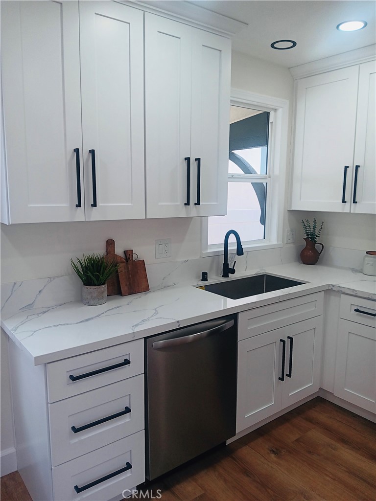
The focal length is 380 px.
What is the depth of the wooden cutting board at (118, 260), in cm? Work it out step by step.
Opposite edges: (113, 239), (116, 295)
True span ≈ 33.9 cm
Span in pixels = √((116 − 113)² + (295 − 239)²) = 56 px
Depth = focal length × true span / span in pixels = 380 × 33.9 / 56 = 230.0 cm
